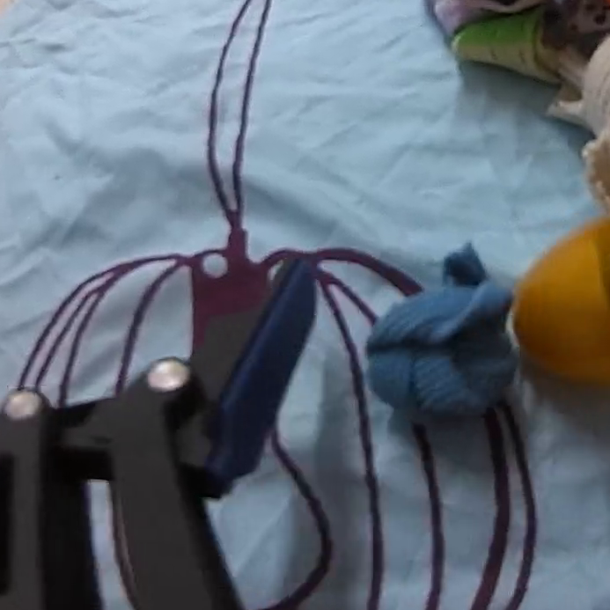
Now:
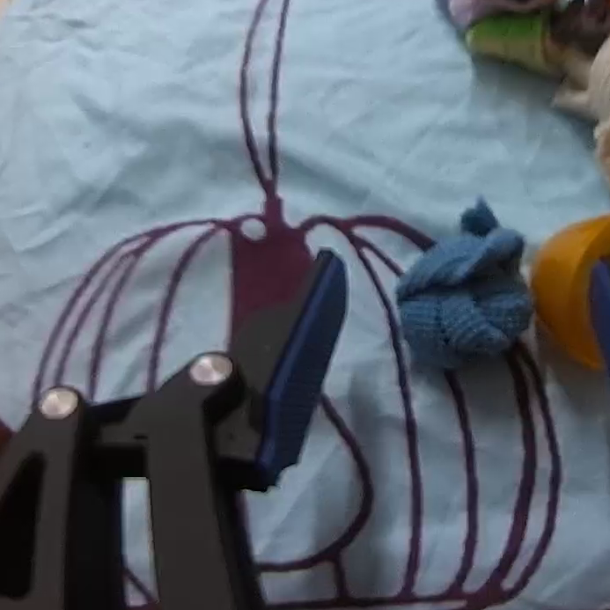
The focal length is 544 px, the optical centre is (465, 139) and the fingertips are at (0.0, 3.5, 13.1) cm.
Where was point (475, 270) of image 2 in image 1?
[458, 330]
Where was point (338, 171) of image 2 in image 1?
[306, 200]
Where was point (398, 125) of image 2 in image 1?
[374, 145]
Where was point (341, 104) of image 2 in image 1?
[313, 124]
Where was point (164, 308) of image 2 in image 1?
[126, 349]
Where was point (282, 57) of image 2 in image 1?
[256, 74]
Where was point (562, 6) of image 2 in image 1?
[559, 4]
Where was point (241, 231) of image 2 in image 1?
[203, 267]
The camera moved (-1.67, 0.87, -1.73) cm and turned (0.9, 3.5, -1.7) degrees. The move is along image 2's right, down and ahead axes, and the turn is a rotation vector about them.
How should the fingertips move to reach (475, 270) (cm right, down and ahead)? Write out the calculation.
Match in image 1: (458, 330)
Lens distortion: small
Without the rotation = (458, 330) rotated by (-0.9, -3.5, 1.7) degrees = (419, 339)
Parallax in y = 339 - 270 = 69 px
Pixels from centre = 339 - 139 = 200 px
Depth = (focal length × move down - pixels from centre × move ahead) / parallax = (544 × 0.87 - 200 × (-1.73)) / 69 = (473.28 - (-346)) / 69 = 819.28 / 69 = 11.9 cm
Right of the camera = (x - centre x) × depth / focal length = (475 - 465) × 11.9 / 544 = 0.2 cm
Down from the camera = (y - centre y) × depth / focal length = (270 - 139) × 11.9 / 544 = 2.9 cm
From the fingertips = (right, down, depth) - fingertips = (0.2, 2.9, 11.9) - (0.0, 3.5, 13.1) = (0.2, -0.6, -1.2) cm
Between the fingers? yes
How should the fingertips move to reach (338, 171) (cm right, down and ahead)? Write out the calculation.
Match in image 1: (306, 200)
Lens distortion: small
Without the rotation = (306, 200) rotated by (-0.9, -3.5, 1.7) degrees = (267, 205)
Parallax in x = 267 - 338 = -71 px
Pixels from centre = 267 - 465 = -198 px
Depth = (focal length × move right - pixels from centre × move ahead) / parallax = (544 × (-1.67) - (-198) × (-1.73)) / (-71) = (-908.48 - 342.54) / (-71) = -1251.02 / (-71) = 17.6 cm
Right of the camera = (x - centre x) × depth / focal length = (338 - 465) × 17.6 / 544 = -4.1 cm
Down from the camera = (y - centre y) × depth / focal length = (171 - 139) × 17.6 / 544 = 1.0 cm
From the fingertips = (right, down, depth) - fingertips = (-4.1, 1.0, 17.6) - (0.0, 3.5, 13.1) = (-4.1, -2.5, 4.5) cm
Between the fingers? no
